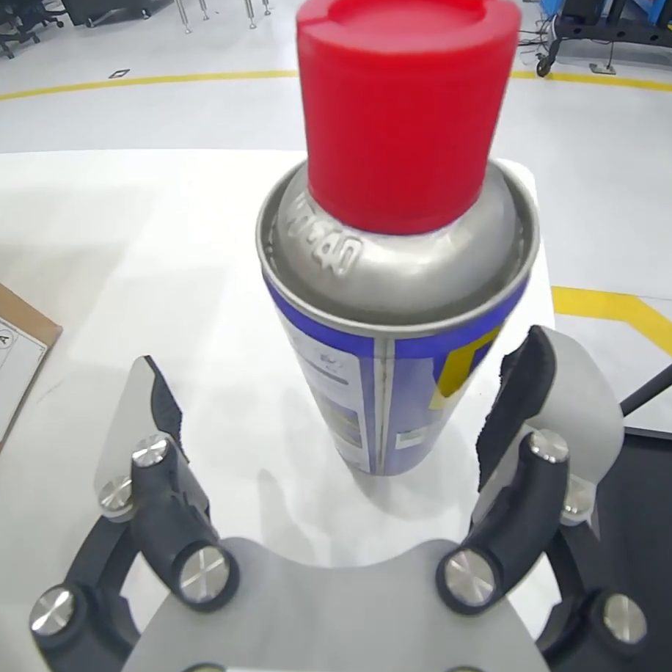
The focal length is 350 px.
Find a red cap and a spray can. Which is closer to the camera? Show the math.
Red cap: at (404, 65), depth ≈ 4.1 cm
Spray can: at (397, 245), depth ≈ 6.3 cm
Depths: 4.1 < 6.3
Answer: red cap
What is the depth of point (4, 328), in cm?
22.8
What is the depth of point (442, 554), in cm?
6.1
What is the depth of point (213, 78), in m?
2.012
